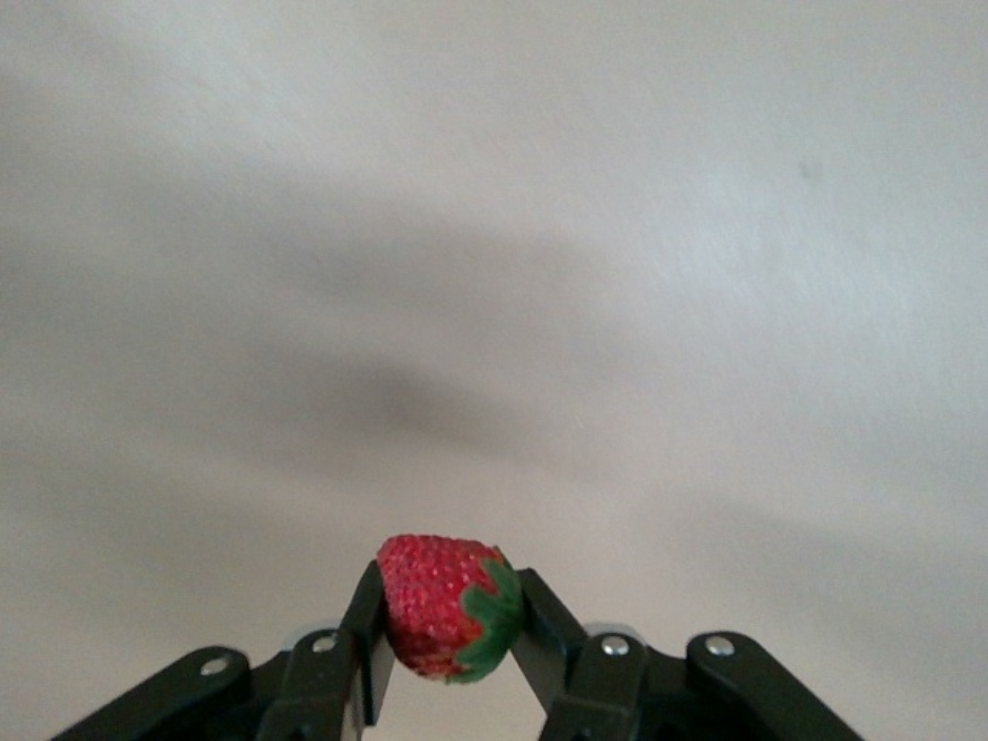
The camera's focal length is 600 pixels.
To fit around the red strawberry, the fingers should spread 3.0 centimetres.
